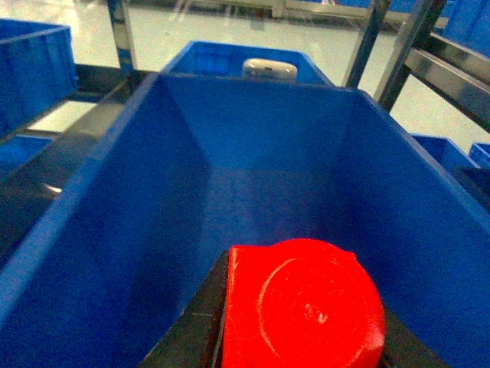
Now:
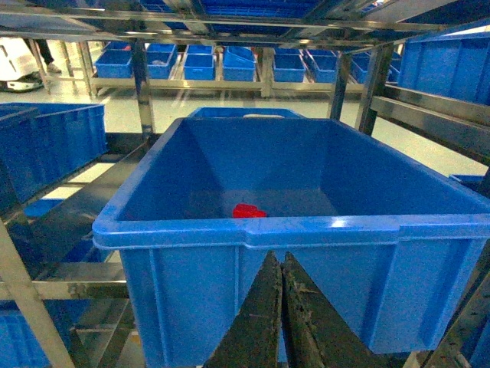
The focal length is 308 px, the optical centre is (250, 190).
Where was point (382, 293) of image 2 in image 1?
out of view
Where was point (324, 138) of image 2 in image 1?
[343, 114]
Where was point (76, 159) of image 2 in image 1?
[34, 103]
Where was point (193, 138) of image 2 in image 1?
[172, 102]
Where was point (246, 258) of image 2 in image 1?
out of view
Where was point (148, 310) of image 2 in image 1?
out of view
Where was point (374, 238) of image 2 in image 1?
out of view
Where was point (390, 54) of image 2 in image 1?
out of view
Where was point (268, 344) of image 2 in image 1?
on the gripper
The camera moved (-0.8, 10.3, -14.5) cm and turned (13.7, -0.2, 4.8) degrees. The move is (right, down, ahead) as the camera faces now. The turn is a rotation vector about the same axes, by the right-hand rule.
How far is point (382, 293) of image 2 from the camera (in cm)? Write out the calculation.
Same point in image 1: out of view, so can't triangulate
Depth by eye ≈ 27.3 cm
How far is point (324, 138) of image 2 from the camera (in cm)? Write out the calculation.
Same point in image 1: (343, 114)
Lens distortion: small
With the camera's turn undone = (343, 114) rotated by (-13.7, 0.2, -4.8) degrees = (338, 182)
Parallax in y = 182 - 138 = 44 px
Pixels from centre = 182 - 190 = -8 px
Depth = (focal length * move down - pixels from centre * move ahead) / parallax = (308 * 10.3 - (-8) * (-14.5)) / 44 = (3172.4 - 116) / 44 = 3056.4 / 44 = 69.5 cm
